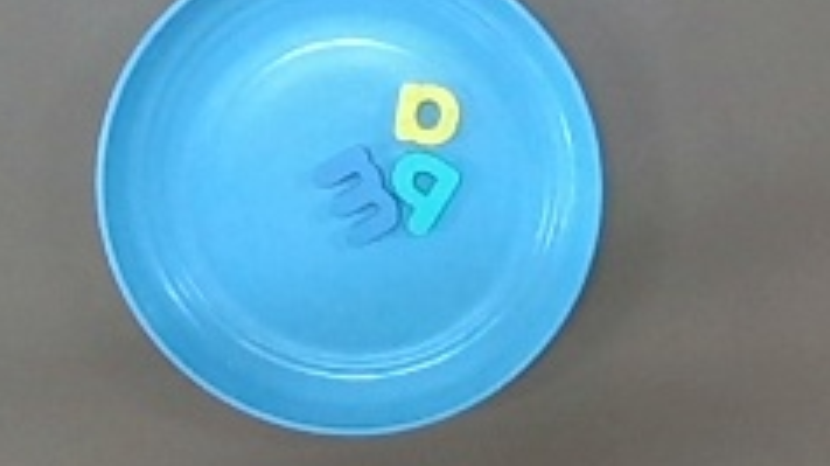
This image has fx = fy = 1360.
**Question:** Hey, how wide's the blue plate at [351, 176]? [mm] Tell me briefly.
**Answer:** For the blue plate at [351, 176], the width is 195 millimetres.

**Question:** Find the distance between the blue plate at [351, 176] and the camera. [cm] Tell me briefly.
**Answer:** Measured from the camera, the blue plate at [351, 176] is 54.6 centimetres away.

